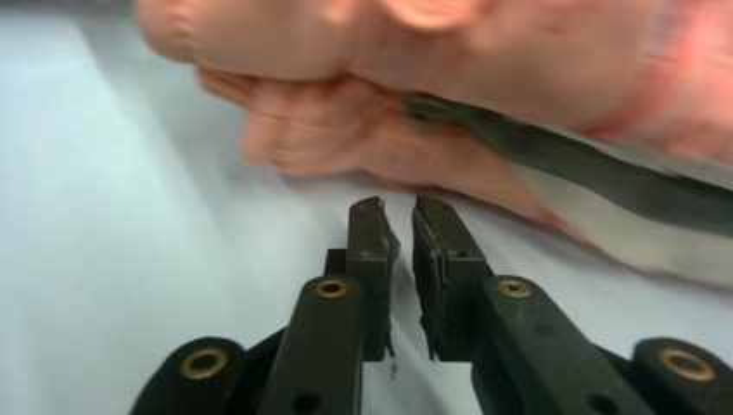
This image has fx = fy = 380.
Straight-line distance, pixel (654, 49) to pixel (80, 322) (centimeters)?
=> 17.2cm.
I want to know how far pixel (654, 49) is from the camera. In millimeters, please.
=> 85mm.
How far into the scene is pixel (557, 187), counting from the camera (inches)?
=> 4.8in.
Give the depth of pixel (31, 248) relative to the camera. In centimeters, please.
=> 12.6cm.
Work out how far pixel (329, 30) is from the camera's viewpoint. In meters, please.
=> 0.097m.
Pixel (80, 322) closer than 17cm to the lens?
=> Yes.
